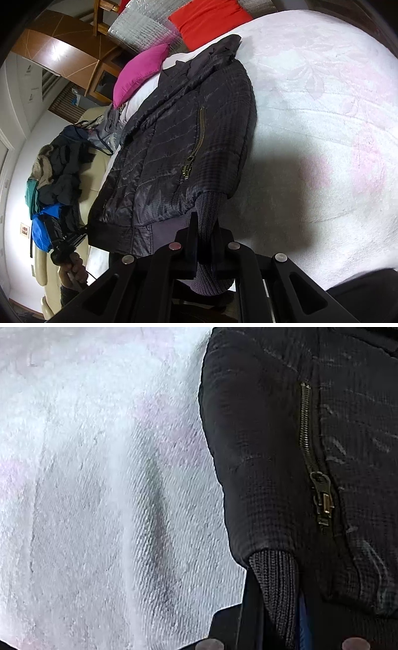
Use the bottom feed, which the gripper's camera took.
camera-to-brass zipper near (x=324, y=502) distance: 19.0 cm
camera-to-white blanket near (x=41, y=434) distance: 24.0 cm
camera-to-spot at pixel (x=269, y=594) distance: 10.1 cm
camera-to-spot at pixel (x=93, y=617) distance: 18.8 cm
camera-to-spot at pixel (x=163, y=577) distance: 19.2 cm
